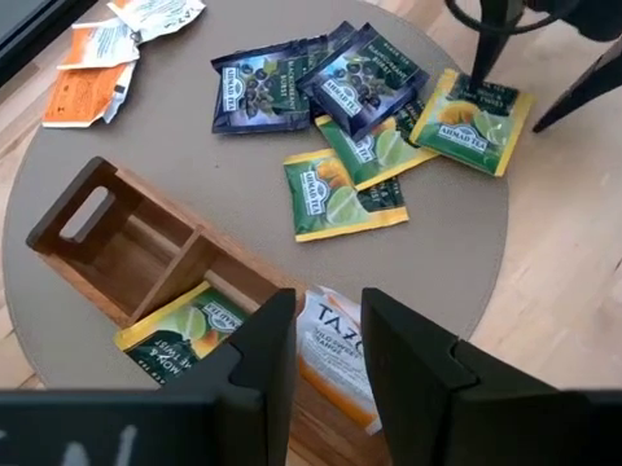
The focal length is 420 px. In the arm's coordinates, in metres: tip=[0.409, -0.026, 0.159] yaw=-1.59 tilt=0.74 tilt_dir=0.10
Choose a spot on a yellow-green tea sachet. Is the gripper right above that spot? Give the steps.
Yellow-green tea sachet: at (179, 339)
Spot straight below the gripper: (338, 353)
Error right in the image ≈ -0.087 m
Error up in the image ≈ 0.010 m
Image right, in the arm's axes = (cos(yaw), sin(yaw)) = (cos(-1.59), sin(-1.59)) = (-0.019, -1.000)
Image up, in the arm's axes = (-sin(yaw), cos(yaw)) = (1.000, -0.019)
Move = error right * image right + error up * image up = -0.087 * (-0.019, -1.000) + 0.010 * (1.000, -0.019) = (0.012, 0.087) m
New position = tip + move = (0.409, -0.026) + (0.012, 0.087) = (0.421, 0.061) m
Distance to move = sqrt(0.012^2 + 0.087^2) = 0.088 m
Lined up (within 0.02 m)? 0.088 >= 0.02, so no
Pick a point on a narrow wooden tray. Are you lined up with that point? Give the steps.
Narrow wooden tray: at (121, 259)
Spot straight below the gripper: (338, 353)
Error right in the image ≈ -0.150 m
Error up in the image ≈ 0.072 m
Image right, in the arm's axes = (cos(yaw), sin(yaw)) = (cos(-1.59), sin(-1.59)) = (-0.019, -1.000)
Image up, in the arm's axes = (-sin(yaw), cos(yaw)) = (1.000, -0.019)
Move = error right * image right + error up * image up = -0.150 * (-0.019, -1.000) + 0.072 * (1.000, -0.019) = (0.075, 0.149) m
New position = tip + move = (0.409, -0.026) + (0.075, 0.149) = (0.484, 0.123) m
Distance to move = sqrt(0.075^2 + 0.149^2) = 0.167 m
Lined up (within 0.02 m)? 0.167 >= 0.02, so no
